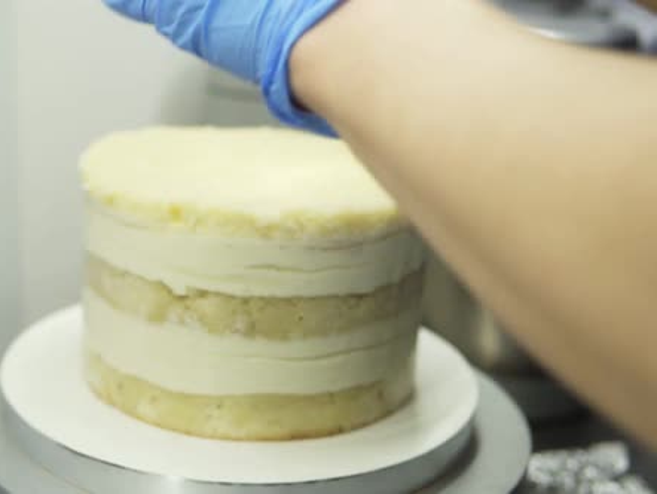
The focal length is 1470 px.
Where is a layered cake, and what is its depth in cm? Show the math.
Position in the image: (247, 283)
Endpoints: (86, 194), (410, 369)
Apparent size = √((410 − 86)² + (369 − 194)²) = 368 px
Actual size ≈ 17.5 cm
Depth = focal length × actual size ÷ apparent size = 1470 × 17.5 ÷ 368 = 69.9 cm
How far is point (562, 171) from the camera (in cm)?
48.6
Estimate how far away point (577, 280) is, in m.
0.483
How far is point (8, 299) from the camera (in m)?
0.924
